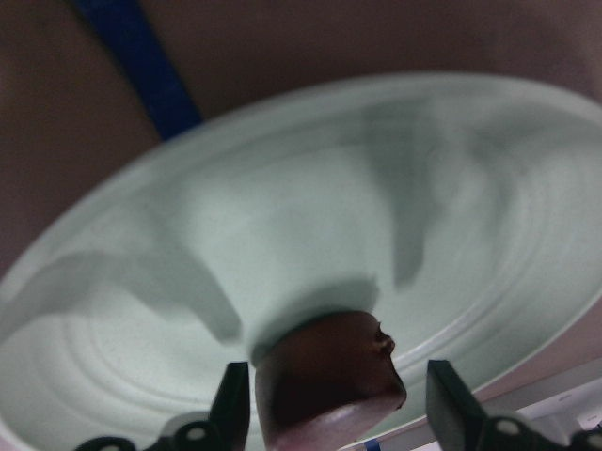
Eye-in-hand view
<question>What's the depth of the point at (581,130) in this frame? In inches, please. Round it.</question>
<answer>4 inches</answer>
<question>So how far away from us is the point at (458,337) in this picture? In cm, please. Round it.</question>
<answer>20 centimeters</answer>
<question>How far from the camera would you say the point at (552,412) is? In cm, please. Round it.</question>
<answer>36 centimeters</answer>
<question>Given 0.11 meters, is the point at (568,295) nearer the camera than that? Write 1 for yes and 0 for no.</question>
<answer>0</answer>
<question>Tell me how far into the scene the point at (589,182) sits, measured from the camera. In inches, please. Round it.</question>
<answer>5 inches</answer>
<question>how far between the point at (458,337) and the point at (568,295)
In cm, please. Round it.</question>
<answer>5 centimeters</answer>
